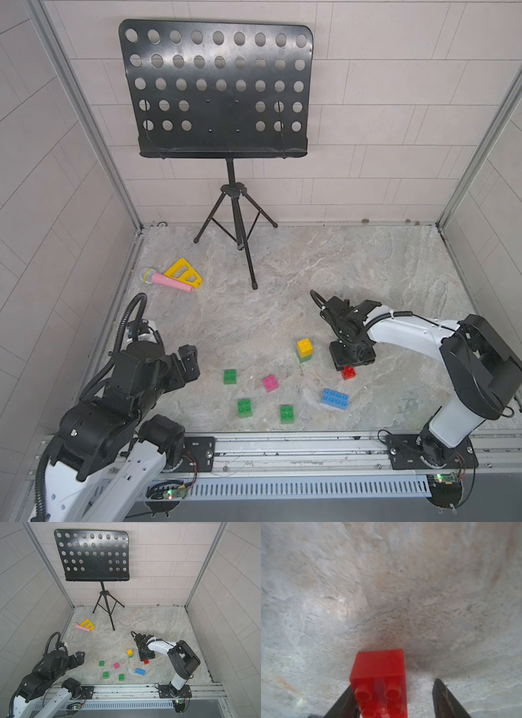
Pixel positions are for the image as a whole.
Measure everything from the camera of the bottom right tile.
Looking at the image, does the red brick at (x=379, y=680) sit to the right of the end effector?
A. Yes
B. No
B

